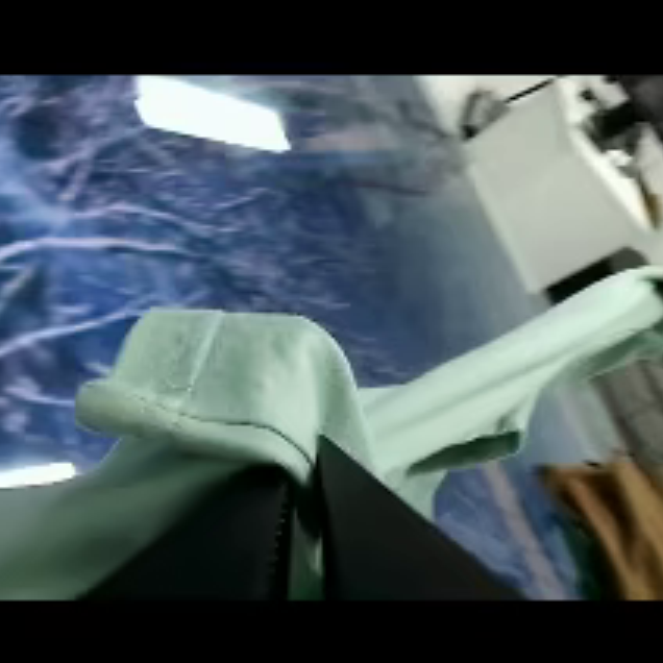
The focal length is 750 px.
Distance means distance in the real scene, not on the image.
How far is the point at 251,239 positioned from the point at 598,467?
580mm

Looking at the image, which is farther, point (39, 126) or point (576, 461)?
point (576, 461)

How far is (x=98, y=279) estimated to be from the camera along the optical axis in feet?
1.748

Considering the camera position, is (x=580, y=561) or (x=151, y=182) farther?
(x=580, y=561)

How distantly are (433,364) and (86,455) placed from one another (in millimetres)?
468

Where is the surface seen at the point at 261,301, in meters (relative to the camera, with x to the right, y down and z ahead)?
(-0.062, -0.026, 0.663)

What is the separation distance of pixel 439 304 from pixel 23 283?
55.0 cm

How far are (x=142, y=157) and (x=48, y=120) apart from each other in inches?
3.36

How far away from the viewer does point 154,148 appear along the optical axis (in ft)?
2.139

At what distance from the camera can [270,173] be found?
2.530 ft

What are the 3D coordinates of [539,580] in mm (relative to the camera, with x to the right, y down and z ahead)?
(222, 266, 805)

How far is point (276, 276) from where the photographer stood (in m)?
0.697

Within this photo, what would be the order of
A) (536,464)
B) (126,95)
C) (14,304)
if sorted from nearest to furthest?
1. (14,304)
2. (126,95)
3. (536,464)

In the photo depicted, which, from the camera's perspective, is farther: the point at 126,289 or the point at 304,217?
the point at 304,217

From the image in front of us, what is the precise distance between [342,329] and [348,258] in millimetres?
107

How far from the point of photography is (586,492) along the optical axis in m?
0.922

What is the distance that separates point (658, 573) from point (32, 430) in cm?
74.3

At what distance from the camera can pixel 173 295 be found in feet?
1.915

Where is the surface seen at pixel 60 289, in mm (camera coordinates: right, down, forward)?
(-184, -29, 505)

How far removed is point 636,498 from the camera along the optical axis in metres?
0.937

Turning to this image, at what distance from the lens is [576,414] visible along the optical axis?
110.6 cm

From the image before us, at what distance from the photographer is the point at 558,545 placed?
87.4 centimetres

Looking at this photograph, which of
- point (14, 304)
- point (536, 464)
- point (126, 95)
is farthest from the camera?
point (536, 464)
